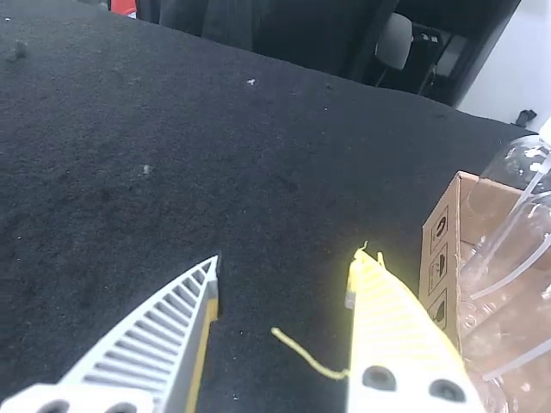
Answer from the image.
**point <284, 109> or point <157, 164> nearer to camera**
point <157, 164>

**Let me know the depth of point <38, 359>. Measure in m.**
0.193

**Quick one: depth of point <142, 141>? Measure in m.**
0.319

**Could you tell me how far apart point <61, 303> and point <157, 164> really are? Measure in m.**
0.125

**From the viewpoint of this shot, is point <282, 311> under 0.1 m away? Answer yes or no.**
No

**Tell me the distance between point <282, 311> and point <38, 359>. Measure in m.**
0.127

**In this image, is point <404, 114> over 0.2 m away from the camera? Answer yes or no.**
Yes

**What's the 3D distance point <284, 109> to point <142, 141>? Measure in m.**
0.139

